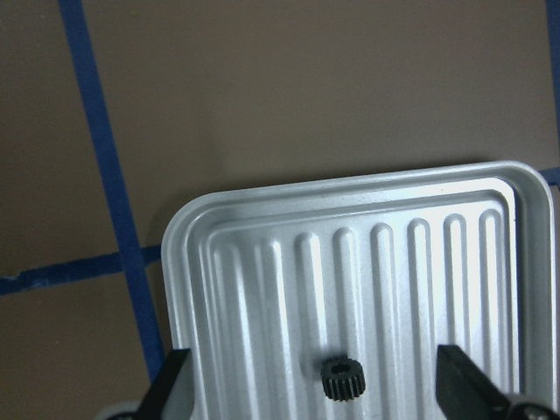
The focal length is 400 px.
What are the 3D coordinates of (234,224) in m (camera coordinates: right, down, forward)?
(-0.025, 0.008, 0.199)

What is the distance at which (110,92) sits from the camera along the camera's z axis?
18.7cm

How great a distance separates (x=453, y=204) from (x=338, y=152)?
0.068 m

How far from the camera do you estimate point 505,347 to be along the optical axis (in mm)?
225

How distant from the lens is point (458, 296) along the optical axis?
0.718 ft

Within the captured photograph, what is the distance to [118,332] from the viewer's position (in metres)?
0.199

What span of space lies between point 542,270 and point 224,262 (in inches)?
6.69

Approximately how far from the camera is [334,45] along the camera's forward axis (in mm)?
199

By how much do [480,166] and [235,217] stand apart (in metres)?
0.127

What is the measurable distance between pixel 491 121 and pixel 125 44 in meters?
0.187

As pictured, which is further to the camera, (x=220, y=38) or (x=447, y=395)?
(x=220, y=38)

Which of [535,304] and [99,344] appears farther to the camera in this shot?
[535,304]

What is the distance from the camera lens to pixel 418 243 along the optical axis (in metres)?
0.213

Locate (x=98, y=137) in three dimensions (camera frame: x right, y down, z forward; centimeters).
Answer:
(-8.7, -3.2, 18.8)

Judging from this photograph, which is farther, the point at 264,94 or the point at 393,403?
the point at 393,403

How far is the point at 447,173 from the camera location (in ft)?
0.682

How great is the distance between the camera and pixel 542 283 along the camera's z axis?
21.8 centimetres
